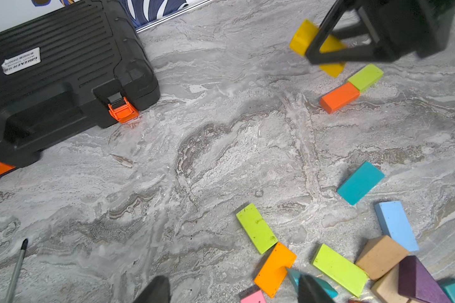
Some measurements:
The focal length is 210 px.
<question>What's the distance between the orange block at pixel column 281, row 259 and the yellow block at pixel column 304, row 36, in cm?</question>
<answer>Around 25.0 cm.</answer>
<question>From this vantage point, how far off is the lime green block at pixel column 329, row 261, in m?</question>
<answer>0.269 m or so.</answer>
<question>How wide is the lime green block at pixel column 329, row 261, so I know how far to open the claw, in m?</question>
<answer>Just about 0.029 m.</answer>
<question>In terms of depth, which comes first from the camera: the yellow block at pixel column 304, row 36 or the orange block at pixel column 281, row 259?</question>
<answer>the yellow block</answer>
